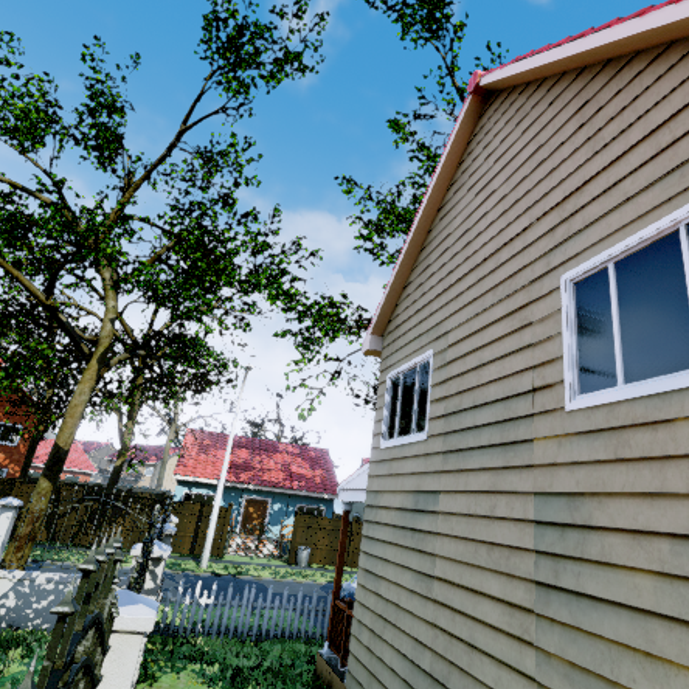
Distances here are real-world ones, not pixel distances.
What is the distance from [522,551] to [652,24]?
4.91 meters

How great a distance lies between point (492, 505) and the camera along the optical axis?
5.44 meters

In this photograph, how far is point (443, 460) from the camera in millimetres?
6746

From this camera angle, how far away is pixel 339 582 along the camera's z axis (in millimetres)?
10586

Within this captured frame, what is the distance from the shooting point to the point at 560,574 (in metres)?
4.28

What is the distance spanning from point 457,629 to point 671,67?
6.00 m

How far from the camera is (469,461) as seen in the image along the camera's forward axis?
6.07 metres

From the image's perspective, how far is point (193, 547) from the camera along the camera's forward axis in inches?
1061

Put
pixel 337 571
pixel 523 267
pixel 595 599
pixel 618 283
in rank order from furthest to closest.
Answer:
pixel 337 571
pixel 523 267
pixel 618 283
pixel 595 599

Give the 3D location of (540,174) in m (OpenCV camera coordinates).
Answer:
(2.36, -2.05, 5.66)

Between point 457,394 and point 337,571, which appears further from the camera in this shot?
point 337,571

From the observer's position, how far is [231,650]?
37.0 ft

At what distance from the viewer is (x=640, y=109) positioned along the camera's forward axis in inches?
167

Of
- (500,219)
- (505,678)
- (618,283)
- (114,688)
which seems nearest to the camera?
(114,688)

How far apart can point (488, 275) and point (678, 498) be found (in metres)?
3.75

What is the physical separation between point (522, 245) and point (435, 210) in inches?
126

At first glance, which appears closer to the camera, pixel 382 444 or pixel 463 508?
pixel 463 508

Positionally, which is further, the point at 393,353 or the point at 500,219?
the point at 393,353

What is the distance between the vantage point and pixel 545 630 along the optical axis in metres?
4.36

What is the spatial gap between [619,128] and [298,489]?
31459 mm

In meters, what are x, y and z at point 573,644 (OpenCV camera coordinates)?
(1.82, 2.35, 4.03)

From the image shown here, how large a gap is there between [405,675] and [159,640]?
717cm

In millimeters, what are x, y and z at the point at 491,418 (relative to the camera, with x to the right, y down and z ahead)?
(1725, 836, 5768)
